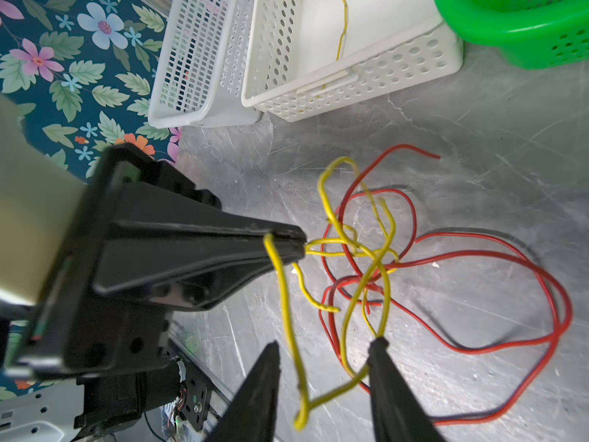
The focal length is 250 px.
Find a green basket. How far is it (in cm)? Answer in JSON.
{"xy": [544, 34], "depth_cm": 12.9}
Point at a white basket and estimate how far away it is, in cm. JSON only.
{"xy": [402, 48], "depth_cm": 20.3}
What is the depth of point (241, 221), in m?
0.12
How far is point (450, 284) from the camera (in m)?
0.22
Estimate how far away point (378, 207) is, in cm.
27.1
